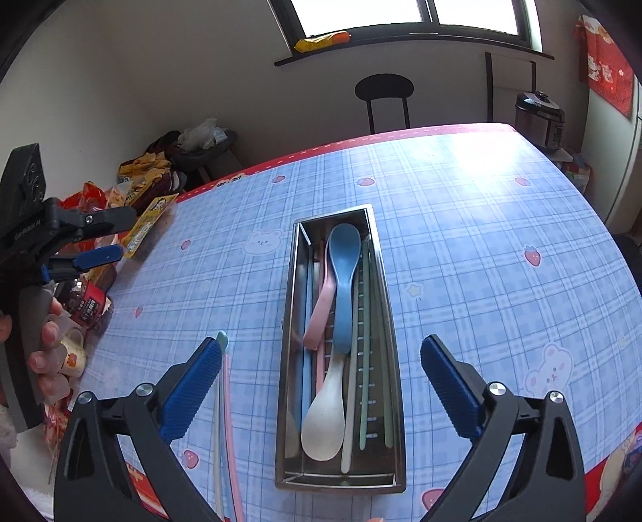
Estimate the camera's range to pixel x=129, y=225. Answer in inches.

Roughly 5.4 inches from the viewpoint.

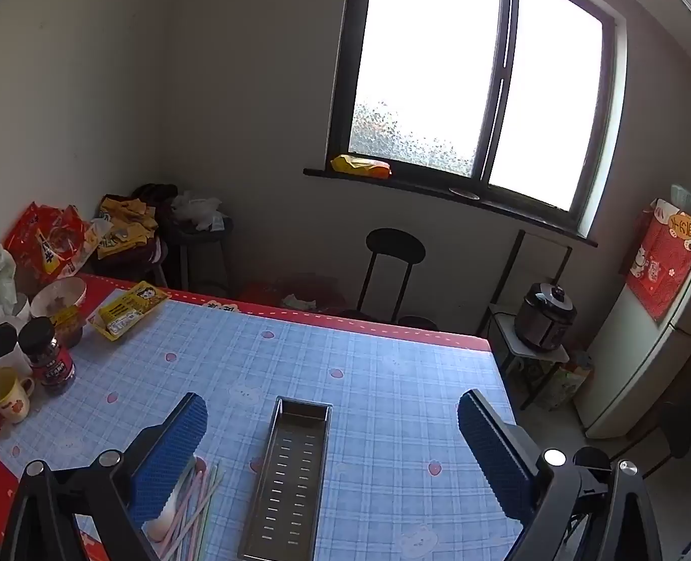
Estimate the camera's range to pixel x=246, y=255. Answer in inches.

Roughly 57.9 inches from the viewpoint.

